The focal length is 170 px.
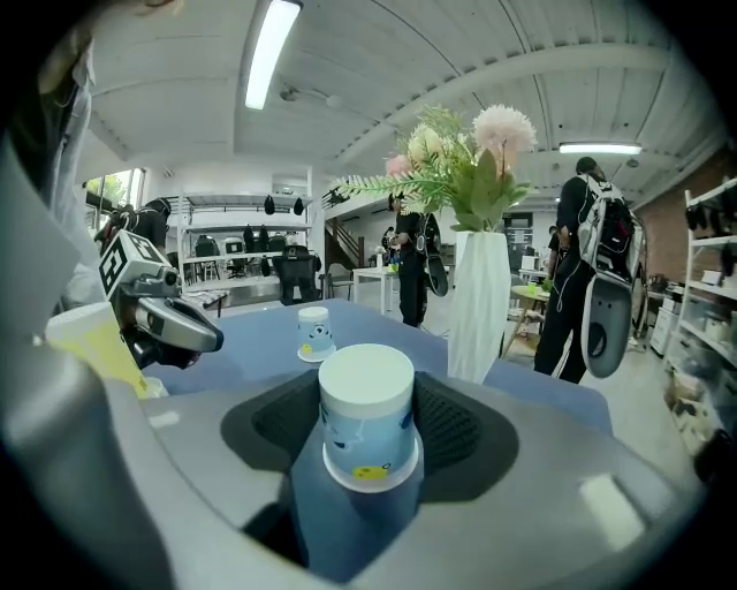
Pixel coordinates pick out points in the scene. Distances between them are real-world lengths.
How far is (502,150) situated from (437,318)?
2.703 metres

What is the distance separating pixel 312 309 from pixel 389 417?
27.1 centimetres

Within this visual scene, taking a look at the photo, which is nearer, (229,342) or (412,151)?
(412,151)

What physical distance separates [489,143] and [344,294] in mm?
3672

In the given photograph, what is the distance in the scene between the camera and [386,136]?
6.793 feet

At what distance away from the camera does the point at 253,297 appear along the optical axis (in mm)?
2879

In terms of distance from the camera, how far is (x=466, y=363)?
197mm

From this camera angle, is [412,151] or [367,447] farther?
[412,151]

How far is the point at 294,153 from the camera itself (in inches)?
101.07

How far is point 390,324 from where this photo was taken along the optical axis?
461 mm

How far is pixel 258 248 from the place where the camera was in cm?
222.7

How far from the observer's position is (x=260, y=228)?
210.5 centimetres

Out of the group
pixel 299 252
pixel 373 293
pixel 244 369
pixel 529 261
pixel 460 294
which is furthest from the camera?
pixel 373 293

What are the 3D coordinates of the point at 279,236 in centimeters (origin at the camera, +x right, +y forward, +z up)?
(-136.3, 240.6, 76.1)

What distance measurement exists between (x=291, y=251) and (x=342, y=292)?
1980 millimetres

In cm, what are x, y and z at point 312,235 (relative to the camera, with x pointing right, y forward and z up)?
(-105.2, 306.5, 95.4)

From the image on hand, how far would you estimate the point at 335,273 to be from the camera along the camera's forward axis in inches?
133.89

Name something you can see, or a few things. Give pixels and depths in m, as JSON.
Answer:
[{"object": "cup", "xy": [366, 407], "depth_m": 0.068}]
